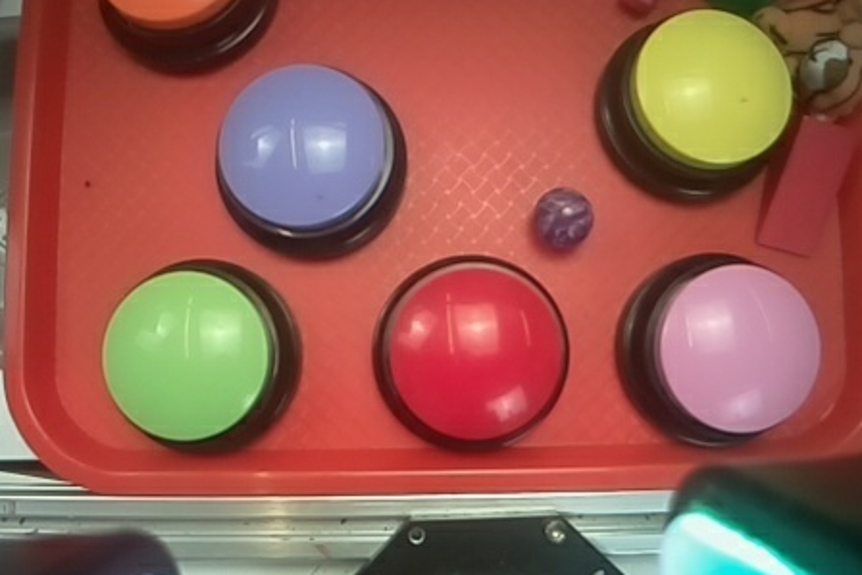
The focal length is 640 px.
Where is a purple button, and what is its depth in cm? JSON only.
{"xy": [308, 150], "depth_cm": 26.1}
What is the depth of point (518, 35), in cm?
30.0
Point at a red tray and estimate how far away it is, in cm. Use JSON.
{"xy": [481, 6], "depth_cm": 30.1}
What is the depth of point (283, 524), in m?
0.29
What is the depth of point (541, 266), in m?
0.29
